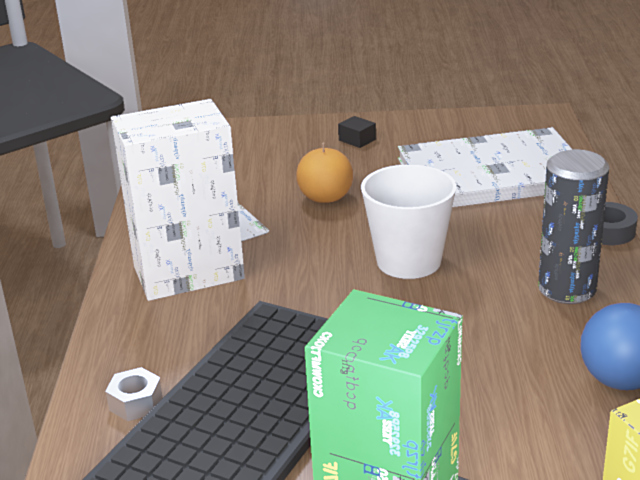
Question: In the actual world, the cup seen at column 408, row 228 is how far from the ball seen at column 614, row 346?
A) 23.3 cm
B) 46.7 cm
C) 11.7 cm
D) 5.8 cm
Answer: A

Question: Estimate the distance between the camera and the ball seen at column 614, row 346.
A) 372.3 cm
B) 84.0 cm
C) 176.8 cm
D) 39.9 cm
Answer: B

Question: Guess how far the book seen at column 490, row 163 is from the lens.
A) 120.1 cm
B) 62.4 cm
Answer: A

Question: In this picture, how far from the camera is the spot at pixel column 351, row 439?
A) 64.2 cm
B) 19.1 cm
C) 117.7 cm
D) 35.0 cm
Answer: A

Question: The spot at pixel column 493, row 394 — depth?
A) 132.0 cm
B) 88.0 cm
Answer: B

